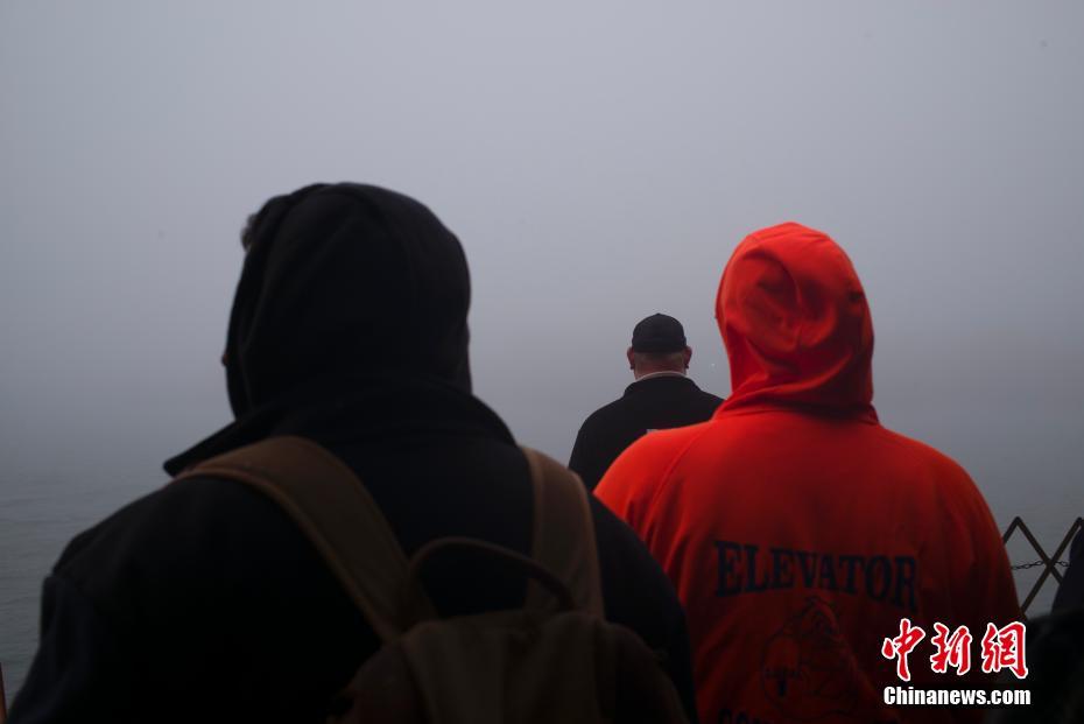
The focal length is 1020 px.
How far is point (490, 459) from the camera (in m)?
1.001
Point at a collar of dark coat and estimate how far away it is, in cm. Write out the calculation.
Position in the image: (352, 416)
Endpoints: (163, 465), (495, 413)
Size in pixels = sqrt((495 - 163)^2 + (465 - 413)^2) = 336 px
True size ≈ 32.0 cm
Distance from the camera = focal length * true size / size in pixels = 1020 * 32.0 / 336 = 97.1 cm
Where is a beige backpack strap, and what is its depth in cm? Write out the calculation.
Position in the image: (326, 518)
Endpoints: (254, 445), (401, 630)
Size in pixels = sqrt((401 - 254)^2 + (630 - 445)^2) = 236 px
True size ≈ 20.4 cm
Distance from the camera = focal length * true size / size in pixels = 1020 * 20.4 / 236 = 88.2 cm
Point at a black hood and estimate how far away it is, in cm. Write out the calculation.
Position in the image: (345, 295)
Endpoints: (231, 325), (464, 262)
Size in pixels = sqrt((464 - 231)^2 + (325 - 262)^2) = 241 px
True size ≈ 23.6 cm
Distance from the camera = focal length * true size / size in pixels = 1020 * 23.6 / 241 = 99.9 cm
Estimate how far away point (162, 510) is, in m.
0.875
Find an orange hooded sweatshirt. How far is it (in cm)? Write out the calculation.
Position in the image: (809, 510)
Endpoints: (753, 233), (854, 719)
Size in pixels = sqrt((854 - 753)^2 + (719 - 233)^2) = 496 px
True size ≈ 69.2 cm
Distance from the camera = focal length * true size / size in pixels = 1020 * 69.2 / 496 = 142.3 cm
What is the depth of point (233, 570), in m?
0.863
